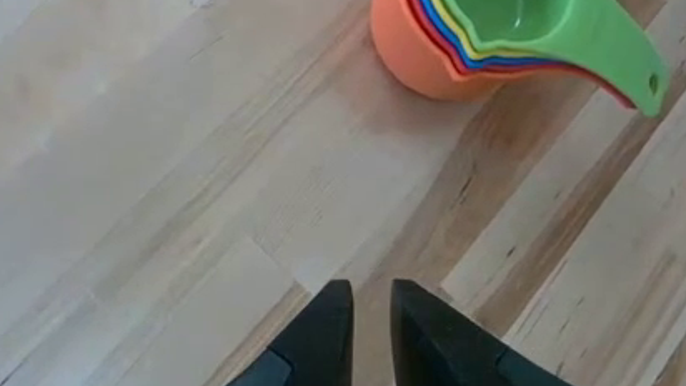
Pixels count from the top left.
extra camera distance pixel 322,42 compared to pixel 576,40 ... 37mm
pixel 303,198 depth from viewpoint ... 261mm
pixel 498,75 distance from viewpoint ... 237mm
